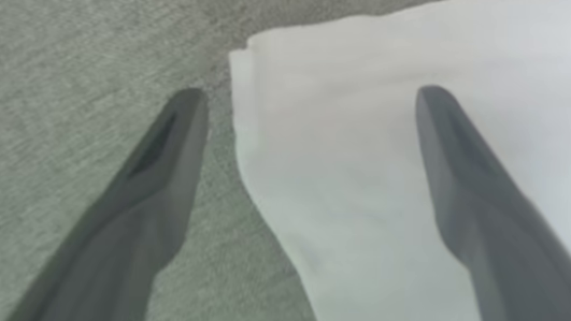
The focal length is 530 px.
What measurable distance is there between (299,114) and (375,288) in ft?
0.14

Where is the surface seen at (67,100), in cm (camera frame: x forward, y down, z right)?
(12.5, -1.4, -5.0)

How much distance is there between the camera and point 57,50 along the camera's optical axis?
12.4 cm

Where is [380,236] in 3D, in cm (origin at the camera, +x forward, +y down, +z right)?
(12.0, 1.7, 2.1)

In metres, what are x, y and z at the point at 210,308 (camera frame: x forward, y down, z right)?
(0.127, 0.033, -0.016)

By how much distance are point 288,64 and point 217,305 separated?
5.7 cm

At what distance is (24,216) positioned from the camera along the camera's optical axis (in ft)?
0.42

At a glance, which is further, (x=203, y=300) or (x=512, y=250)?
(x=203, y=300)

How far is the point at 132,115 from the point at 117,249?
0.167ft

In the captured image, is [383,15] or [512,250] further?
[383,15]

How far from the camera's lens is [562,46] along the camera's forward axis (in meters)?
0.11

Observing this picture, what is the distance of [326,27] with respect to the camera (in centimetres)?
11.6

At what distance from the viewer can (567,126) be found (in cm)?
11.2

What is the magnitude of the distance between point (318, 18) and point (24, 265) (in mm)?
88

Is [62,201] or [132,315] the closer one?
[132,315]

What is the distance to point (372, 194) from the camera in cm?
11.9

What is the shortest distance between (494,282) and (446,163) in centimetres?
2.0

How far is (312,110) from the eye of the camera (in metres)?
0.12

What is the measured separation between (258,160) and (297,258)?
0.02m

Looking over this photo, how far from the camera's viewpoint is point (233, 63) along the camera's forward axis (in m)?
0.12

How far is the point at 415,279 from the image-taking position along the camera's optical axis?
0.12 meters
